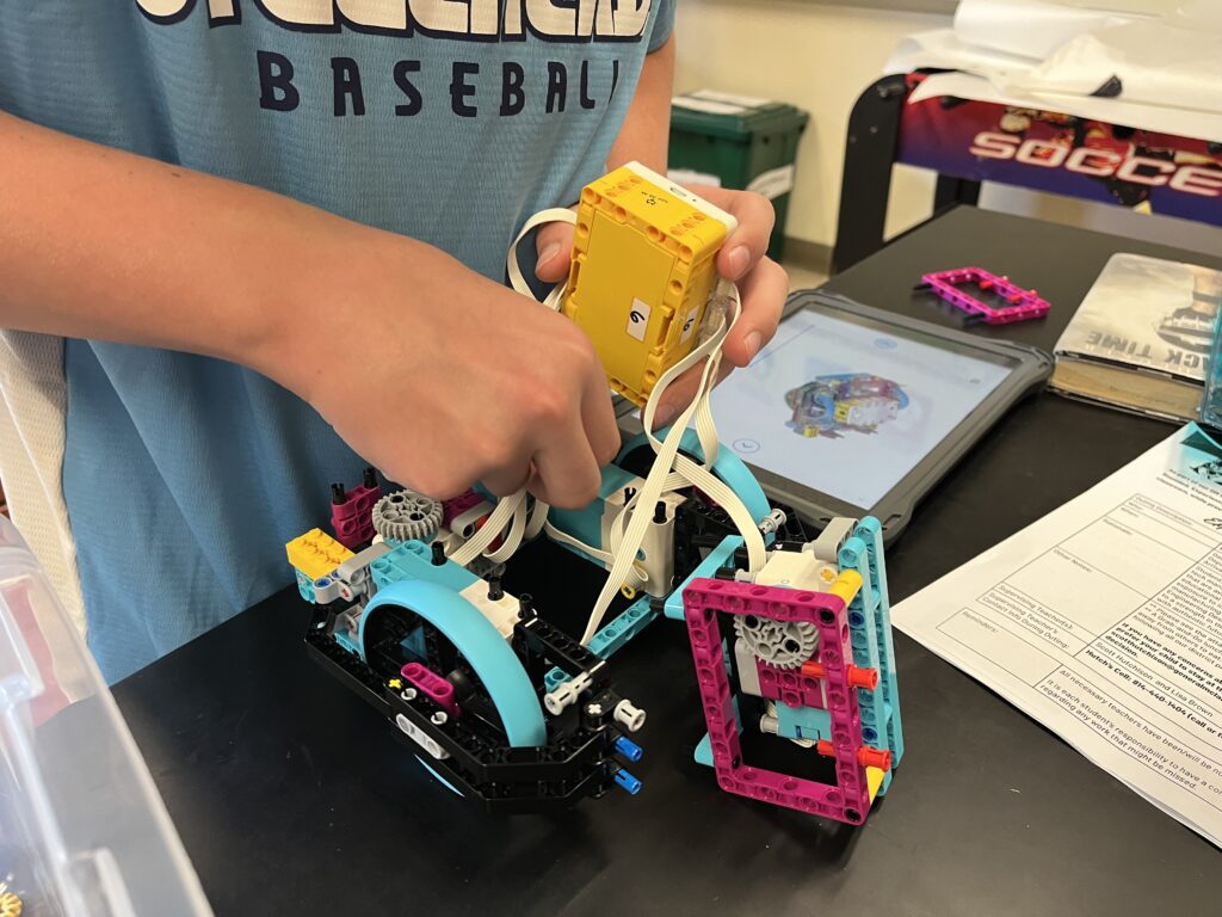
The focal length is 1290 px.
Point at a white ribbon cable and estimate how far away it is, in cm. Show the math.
Pixel: (660, 472)
Opposite edges: (587, 641), (718, 282)
Apparent size = √((718 − 587)² + (641 − 282)²) = 382 px
Actual size ≈ 15.9 cm
Distance = focal length × actual size / apparent size = 1290 × 15.9 / 382 = 53.7 cm
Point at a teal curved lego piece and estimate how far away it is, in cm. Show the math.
Pixel: (474, 651)
Opposite edges: (401, 579), (545, 726)
Apparent size = √((545 − 401)² + (726 − 579)²) = 206 px
Actual size ≈ 7.2 cm
Distance = focal length × actual size / apparent size = 1290 × 7.2 / 206 = 45.1 cm
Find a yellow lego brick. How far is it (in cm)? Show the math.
Pixel: (643, 272)
Opposite edges: (633, 400), (650, 172)
Apparent size = √((650 − 633)² + (400 − 172)²) = 229 px
Actual size ≈ 9.3 cm
Distance = focal length × actual size / apparent size = 1290 × 9.3 / 229 = 52.4 cm
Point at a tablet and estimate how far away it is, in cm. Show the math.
Pixel: (866, 406)
Opposite edges: (720, 434), (1050, 371)
Apparent size = √((1050 − 720)² + (434 − 371)²) = 336 px
Actual size ≈ 19.4 cm
Distance = focal length × actual size / apparent size = 1290 × 19.4 / 336 = 74.5 cm
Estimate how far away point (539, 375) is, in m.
0.449
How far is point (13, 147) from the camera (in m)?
0.427
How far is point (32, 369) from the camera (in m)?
0.525
